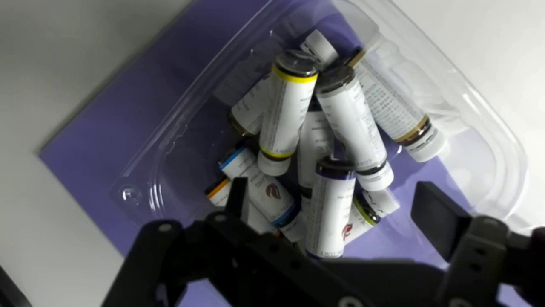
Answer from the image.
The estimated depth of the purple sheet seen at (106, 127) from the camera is 24.4 cm.
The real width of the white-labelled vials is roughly 2.2 cm.
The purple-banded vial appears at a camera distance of 17.9 cm.
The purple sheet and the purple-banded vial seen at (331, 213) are 18.4 cm apart.
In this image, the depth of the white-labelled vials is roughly 16.9 cm.
